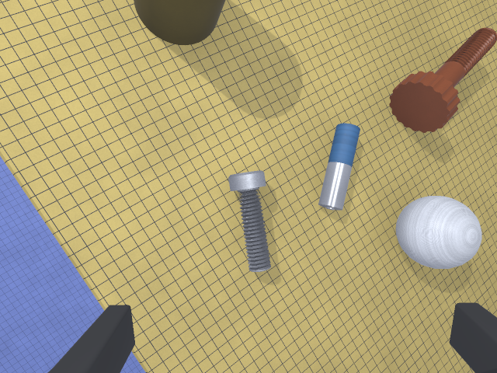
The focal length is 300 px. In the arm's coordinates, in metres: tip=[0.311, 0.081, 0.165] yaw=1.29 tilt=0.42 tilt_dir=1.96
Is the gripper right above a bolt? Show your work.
Bolt: pixel (252, 217)
Spot straight below the gripper: (210, 249)
Error right in the image ≈ 0.025 m
Error up in the image ≈ 0.022 m
Image right, in the arm's axes = (cos(yaw), sin(yaw)) = (cos(1.29), sin(1.29)) = (0.277, 0.961)
Image up, in the arm's axes = (-sin(yaw), cos(yaw)) = (-0.961, 0.277)
Move = error right × image right + error up × image up = 0.025 × (0.277, 0.961) + 0.022 × (-0.961, 0.277) = (-0.014, 0.030) m
Target = tip + move = (0.311, 0.081) + (-0.014, 0.030) = (0.297, 0.111) m
Length of the move = √((-0.014)² + 0.030²) = 0.033 m
Lined up (within 0.02 m)? 0.033 ≥ 0.02, so no
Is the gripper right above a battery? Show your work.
Battery: pixel (339, 166)
Spot straight below the gripper: (210, 249)
Error right in the image ≈ 0.095 m
Error up in the image ≈ 0.058 m
Image right, in the arm's axes = (cos(yaw), sin(yaw)) = (cos(1.29), sin(1.29)) = (0.277, 0.961)
Image up, in the arm's axes = (-sin(yaw), cos(yaw)) = (-0.961, 0.277)
Move = error right × image right + error up × image up = 0.095 × (0.277, 0.961) + 0.058 × (-0.961, 0.277) = (-0.029, 0.107) m
Target = tip + move = (0.311, 0.081) + (-0.029, 0.107) = (0.282, 0.188) m
Length of the move = √((-0.029)² + 0.107²) = 0.111 m
Lined up (within 0.02 m)? 0.111 ≥ 0.02, so no
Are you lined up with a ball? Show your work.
Ball: pixel (439, 232)
Spot straight below the gripper: (210, 249)
Error right in the image ≈ 0.153 m
Error up in the image ≈ 0.010 m
Image right, in the arm's axes = (cos(yaw), sin(yaw)) = (cos(1.29), sin(1.29)) = (0.277, 0.961)
Image up, in the arm's axes = (-sin(yaw), cos(yaw)) = (-0.961, 0.277)
Move = error right × image right + error up × image up = 0.153 × (0.277, 0.961) + 0.010 × (-0.961, 0.277) = (0.033, 0.150) m
Target = tip + move = (0.311, 0.081) + (0.033, 0.150) = (0.344, 0.231) m
Length of the move = √(0.033² + 0.150²) = 0.154 m
Lined up (within 0.02 m)? 0.154 ≥ 0.02, so no
